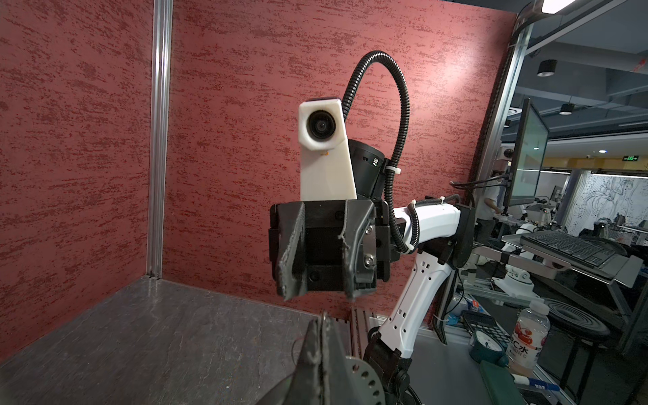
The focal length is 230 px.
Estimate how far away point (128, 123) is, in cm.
64.7
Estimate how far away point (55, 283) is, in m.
0.53
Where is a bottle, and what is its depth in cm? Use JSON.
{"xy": [529, 337], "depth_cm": 63.9}
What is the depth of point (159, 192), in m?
0.78
